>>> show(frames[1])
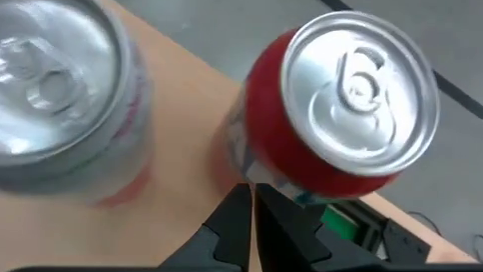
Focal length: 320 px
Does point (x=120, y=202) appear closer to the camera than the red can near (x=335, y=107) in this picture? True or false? False.
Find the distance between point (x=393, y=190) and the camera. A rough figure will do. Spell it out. One hundred thirty-six centimetres.
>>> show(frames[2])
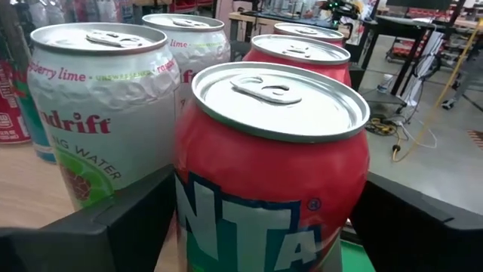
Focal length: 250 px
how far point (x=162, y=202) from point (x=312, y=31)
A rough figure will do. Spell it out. Sixteen centimetres.
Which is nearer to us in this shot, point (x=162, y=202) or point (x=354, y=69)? Point (x=162, y=202).
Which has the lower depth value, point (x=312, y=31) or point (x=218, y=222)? Point (x=218, y=222).
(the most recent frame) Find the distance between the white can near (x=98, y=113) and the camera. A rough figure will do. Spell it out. Ten centimetres.
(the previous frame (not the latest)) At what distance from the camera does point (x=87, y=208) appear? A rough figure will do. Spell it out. Eighteen centimetres.
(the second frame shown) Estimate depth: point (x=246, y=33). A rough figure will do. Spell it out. Two hundred ninety-seven centimetres.
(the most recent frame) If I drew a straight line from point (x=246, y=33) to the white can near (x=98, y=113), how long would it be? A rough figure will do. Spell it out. Three hundred twelve centimetres.
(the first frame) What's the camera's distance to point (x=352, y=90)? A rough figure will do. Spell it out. Nine centimetres.
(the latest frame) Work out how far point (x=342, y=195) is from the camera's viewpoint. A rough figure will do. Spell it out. Seven centimetres.
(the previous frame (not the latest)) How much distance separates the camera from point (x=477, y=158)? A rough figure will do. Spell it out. One hundred fifty centimetres.
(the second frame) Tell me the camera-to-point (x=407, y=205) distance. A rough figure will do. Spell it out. Seven centimetres.
